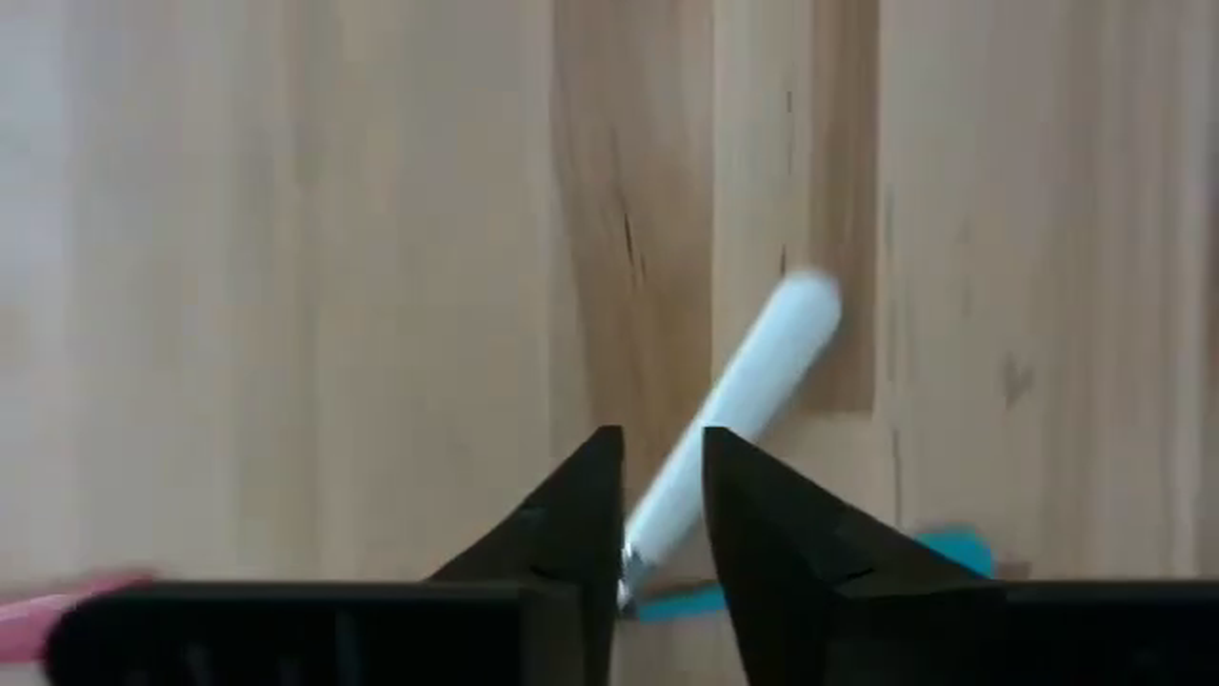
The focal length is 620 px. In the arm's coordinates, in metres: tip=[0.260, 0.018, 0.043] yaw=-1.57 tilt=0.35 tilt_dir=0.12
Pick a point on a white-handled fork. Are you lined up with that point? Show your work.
White-handled fork: at (753, 383)
Where the gripper would land: (661, 420)
Error right in the picture ≈ 0.023 m
Error up in the picture ≈ 0.009 m
Picture right, in the arm's axes = (cos(yaw), sin(yaw)) = (cos(-1.57), sin(-1.57)) = (0.001, -1.000)
Picture up, in the arm's axes = (-sin(yaw), cos(yaw)) = (1.000, 0.001)
Move = error right · picture right + error up · picture up = 0.023 · (0.001, -1.000) + 0.009 · (1.000, 0.001) = (0.009, -0.023) m
Goal = tip + move = (0.260, 0.018) + (0.009, -0.023) = (0.269, -0.005) m
Length of the move = √(0.009² + (-0.023)²) = 0.025 m
Lined up (within 0.02 m)? 0.025 ≥ 0.02, so no
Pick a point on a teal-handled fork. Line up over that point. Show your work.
Teal-handled fork: at (968, 547)
Where the gripper would land: (661, 420)
Error right in the picture ≈ 0.081 m
Error up in the picture ≈ -0.034 m
Picture right, in the arm's axes = (cos(yaw), sin(yaw)) = (cos(-1.57), sin(-1.57)) = (0.001, -1.000)
Picture up, in the arm's axes = (-sin(yaw), cos(yaw)) = (1.000, 0.001)
Move = error right · picture right + error up · picture up = 0.081 · (0.001, -1.000) + (-0.034) · (1.000, 0.001) = (-0.034, -0.081) m
Goal = tip + move = (0.260, 0.018) + (-0.034, -0.081) = (0.226, -0.063) m
Length of the move = √((-0.034)² + (-0.081)²) = 0.088 m
Lined up before moving (within 0.02 m)? 0.088 ≥ 0.02, so no
